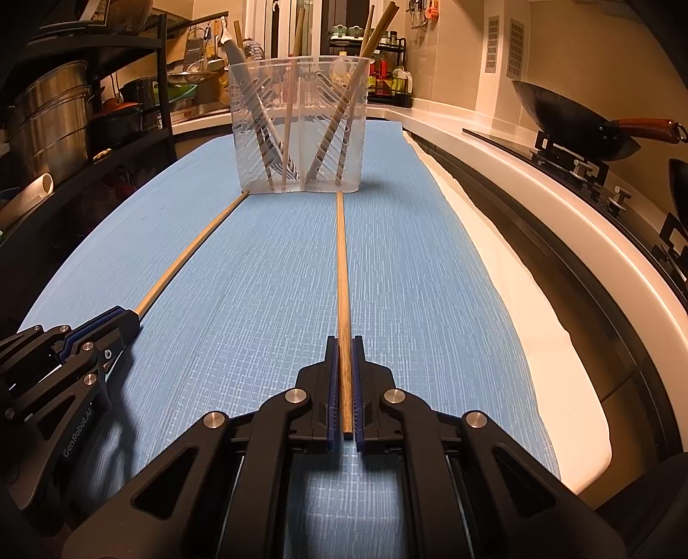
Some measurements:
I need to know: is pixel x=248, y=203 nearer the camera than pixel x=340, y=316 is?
nope
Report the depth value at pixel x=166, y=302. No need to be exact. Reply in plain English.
The scene depth at pixel x=166, y=302 is 150 mm.
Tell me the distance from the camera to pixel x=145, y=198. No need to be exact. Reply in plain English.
Seen from the camera, pixel x=145, y=198 lies at a depth of 295 mm.
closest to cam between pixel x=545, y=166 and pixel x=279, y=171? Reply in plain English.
Depth-wise, of pixel x=545, y=166 and pixel x=279, y=171, the nearer is pixel x=279, y=171.
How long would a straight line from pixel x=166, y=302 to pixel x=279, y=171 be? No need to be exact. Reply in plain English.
The estimated distance from pixel x=279, y=171 to pixel x=166, y=302 is 188 mm.
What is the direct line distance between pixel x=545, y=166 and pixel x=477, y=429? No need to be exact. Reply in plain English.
The actual distance between pixel x=545, y=166 and pixel x=477, y=429 is close to 495 mm.
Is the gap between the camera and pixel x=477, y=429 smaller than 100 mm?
yep
